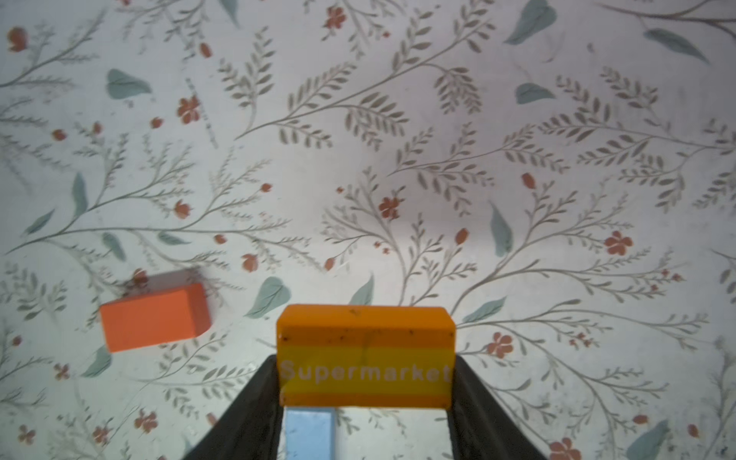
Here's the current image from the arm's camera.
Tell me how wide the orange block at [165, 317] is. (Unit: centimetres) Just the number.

3

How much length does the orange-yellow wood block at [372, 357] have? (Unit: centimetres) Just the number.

6

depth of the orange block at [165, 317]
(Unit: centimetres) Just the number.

16

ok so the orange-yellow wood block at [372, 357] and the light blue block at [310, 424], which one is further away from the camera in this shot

light blue block

